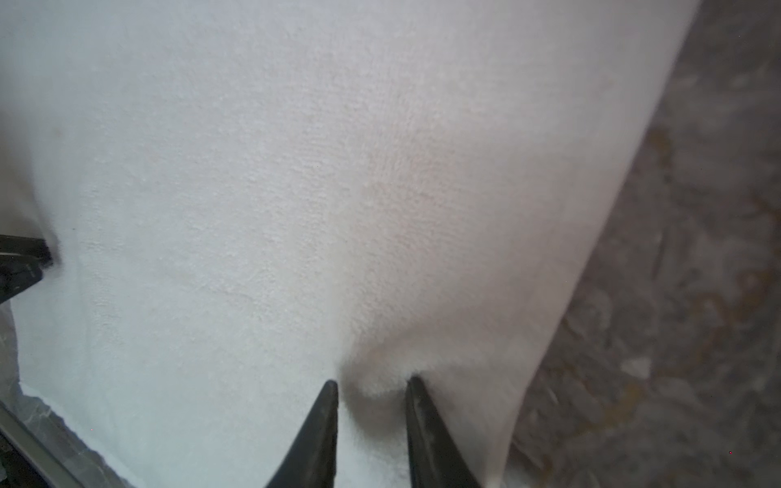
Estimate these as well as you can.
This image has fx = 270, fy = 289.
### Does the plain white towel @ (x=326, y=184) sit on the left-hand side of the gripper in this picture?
yes

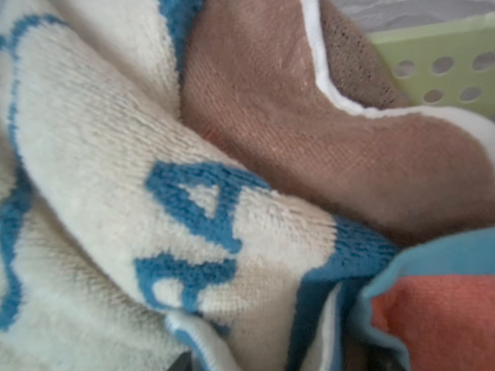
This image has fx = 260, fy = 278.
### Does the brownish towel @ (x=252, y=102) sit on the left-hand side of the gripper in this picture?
yes

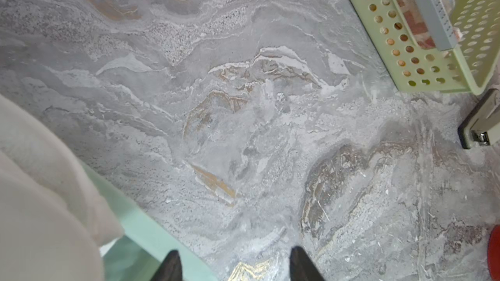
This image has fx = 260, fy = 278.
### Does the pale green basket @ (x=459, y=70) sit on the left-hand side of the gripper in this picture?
no

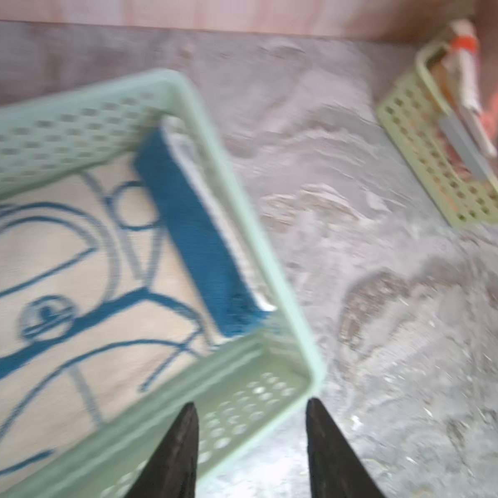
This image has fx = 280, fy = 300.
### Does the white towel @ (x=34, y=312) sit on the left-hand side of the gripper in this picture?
yes

